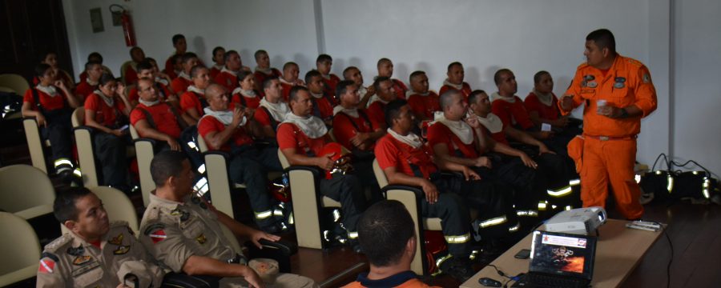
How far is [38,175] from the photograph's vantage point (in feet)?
13.2

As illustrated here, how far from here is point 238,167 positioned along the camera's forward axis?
493 cm

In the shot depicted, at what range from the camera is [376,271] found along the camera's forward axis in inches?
76.3

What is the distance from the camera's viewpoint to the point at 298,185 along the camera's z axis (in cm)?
458

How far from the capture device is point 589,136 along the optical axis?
4.36 metres

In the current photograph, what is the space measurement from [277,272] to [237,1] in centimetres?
663

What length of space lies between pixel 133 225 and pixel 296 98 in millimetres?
1873

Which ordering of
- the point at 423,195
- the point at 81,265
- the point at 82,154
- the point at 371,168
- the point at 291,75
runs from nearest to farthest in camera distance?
the point at 81,265 < the point at 423,195 < the point at 371,168 < the point at 82,154 < the point at 291,75

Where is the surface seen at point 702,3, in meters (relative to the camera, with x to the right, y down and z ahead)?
(3.07, -1.26, 5.74)

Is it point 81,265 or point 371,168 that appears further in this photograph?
point 371,168

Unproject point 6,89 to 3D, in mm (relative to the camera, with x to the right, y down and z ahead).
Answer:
(-4044, -626, 7305)

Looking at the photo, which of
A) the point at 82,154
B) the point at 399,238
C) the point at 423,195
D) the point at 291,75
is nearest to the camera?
the point at 399,238

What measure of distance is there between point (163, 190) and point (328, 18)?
18.6 feet

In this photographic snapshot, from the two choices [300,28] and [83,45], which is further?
[83,45]

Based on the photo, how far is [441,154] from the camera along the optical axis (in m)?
4.68

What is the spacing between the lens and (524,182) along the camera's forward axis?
471 centimetres

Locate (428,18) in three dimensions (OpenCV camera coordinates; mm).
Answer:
(807, -1477, 7543)

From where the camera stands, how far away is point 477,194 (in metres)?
4.27

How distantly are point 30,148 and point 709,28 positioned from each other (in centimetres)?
649

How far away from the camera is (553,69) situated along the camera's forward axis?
22.3ft

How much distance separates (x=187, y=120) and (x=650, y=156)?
4517 millimetres

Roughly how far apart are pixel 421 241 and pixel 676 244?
77.1 inches

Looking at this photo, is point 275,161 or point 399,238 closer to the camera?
point 399,238
